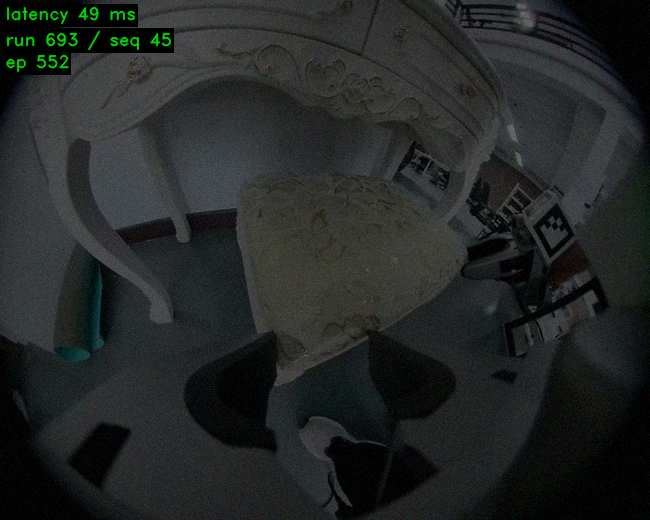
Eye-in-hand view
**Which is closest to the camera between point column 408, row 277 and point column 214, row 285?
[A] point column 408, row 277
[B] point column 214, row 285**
A

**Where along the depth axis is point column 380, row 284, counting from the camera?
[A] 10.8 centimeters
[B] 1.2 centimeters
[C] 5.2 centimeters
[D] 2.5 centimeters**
A

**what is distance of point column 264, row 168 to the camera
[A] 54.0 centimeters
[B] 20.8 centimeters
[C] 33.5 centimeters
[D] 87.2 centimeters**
A

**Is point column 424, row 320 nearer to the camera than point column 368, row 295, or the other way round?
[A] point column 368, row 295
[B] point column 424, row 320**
A

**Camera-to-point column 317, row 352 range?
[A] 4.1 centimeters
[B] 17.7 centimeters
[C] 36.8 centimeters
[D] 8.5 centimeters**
D

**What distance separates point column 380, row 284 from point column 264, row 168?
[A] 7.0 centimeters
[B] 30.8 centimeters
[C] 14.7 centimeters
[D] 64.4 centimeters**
D

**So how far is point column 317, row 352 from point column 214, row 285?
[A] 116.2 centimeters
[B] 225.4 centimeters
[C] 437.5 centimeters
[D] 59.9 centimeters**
D

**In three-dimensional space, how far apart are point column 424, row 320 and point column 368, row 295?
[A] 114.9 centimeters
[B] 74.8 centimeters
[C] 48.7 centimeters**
B

